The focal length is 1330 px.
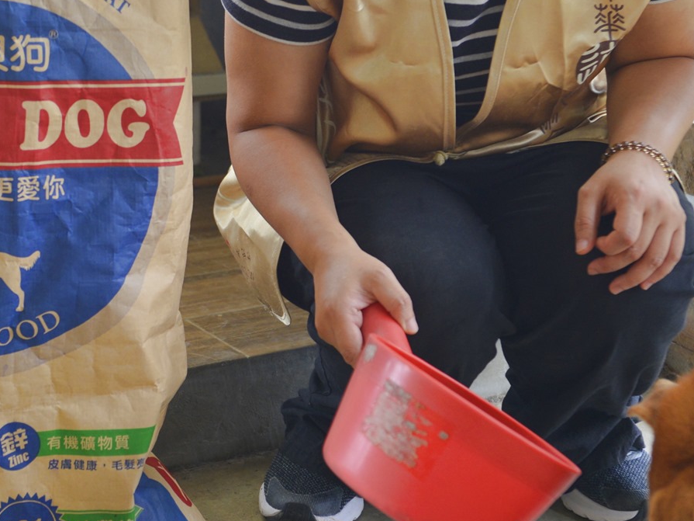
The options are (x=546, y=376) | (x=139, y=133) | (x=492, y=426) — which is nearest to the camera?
(x=492, y=426)

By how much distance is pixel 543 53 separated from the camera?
189 centimetres

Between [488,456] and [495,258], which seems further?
[495,258]

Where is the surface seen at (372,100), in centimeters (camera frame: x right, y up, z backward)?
(4, 23, -191)

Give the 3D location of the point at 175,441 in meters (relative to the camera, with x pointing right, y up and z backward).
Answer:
(-0.29, -0.30, -2.27)

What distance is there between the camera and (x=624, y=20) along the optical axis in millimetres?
1891

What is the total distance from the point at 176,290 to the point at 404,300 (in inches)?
13.4

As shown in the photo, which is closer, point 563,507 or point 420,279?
point 420,279

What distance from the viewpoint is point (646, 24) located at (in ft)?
6.41

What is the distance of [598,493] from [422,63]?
75 centimetres

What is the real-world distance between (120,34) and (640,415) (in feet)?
2.59

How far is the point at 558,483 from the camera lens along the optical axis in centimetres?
140

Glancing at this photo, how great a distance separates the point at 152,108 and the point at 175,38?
0.10m

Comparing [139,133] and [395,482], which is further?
[139,133]

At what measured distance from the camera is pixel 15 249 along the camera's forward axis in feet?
5.51

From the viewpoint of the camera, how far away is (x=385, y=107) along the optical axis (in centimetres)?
190

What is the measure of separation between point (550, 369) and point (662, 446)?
56 centimetres

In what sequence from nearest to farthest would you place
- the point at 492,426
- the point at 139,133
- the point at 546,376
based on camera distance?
1. the point at 492,426
2. the point at 139,133
3. the point at 546,376

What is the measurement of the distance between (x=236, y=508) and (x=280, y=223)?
0.59m

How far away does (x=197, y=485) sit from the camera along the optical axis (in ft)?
7.36

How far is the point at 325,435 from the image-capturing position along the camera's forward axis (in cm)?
211

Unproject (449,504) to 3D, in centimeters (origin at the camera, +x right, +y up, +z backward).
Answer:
(11, -26, -143)

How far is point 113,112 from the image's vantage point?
1.69 meters
